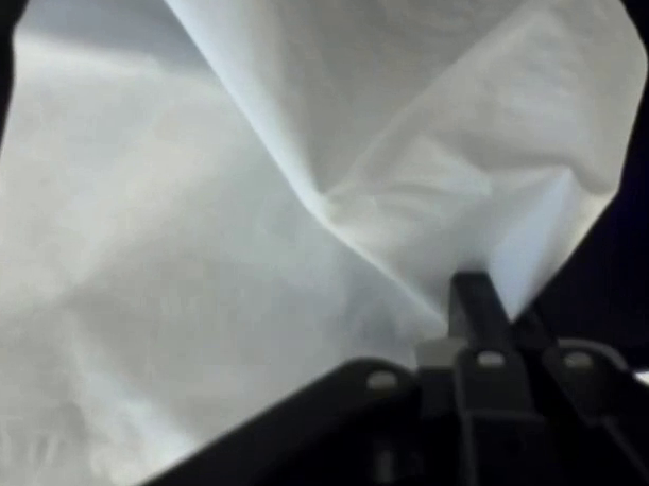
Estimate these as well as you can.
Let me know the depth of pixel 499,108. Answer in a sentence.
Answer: The camera is 16.7 centimetres from pixel 499,108.
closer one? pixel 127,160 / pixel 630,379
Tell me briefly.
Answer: Pixel 630,379, I think.
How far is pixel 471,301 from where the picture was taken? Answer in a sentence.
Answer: Pixel 471,301 sits about 15.2 centimetres away.
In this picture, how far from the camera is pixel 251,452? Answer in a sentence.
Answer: It's roughly 10.3 centimetres from the lens.
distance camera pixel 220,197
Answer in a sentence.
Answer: I'd estimate 19.2 centimetres.
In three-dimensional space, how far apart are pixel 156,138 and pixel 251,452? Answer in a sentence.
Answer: They're about 11.1 centimetres apart.
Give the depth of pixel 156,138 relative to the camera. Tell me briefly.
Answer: Close to 19.4 centimetres.
